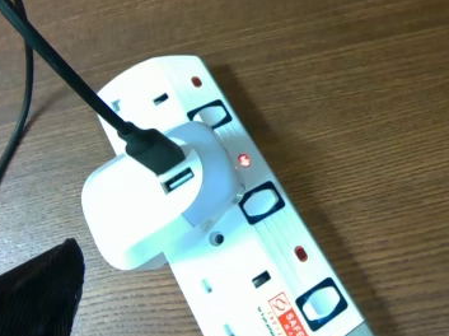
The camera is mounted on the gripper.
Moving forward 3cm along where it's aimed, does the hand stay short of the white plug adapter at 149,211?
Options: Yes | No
Yes
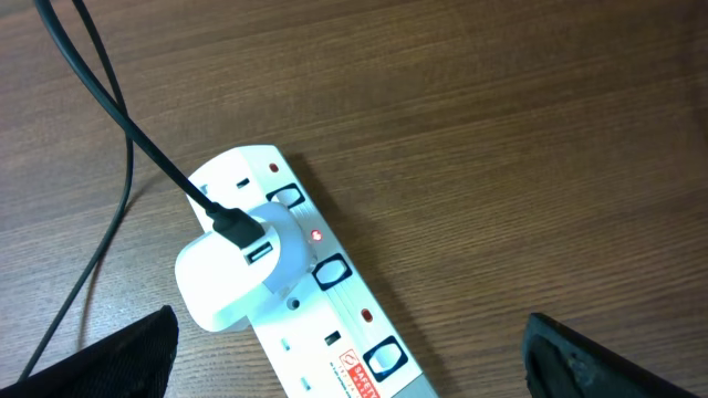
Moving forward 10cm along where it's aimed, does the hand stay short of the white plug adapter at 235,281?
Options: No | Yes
No
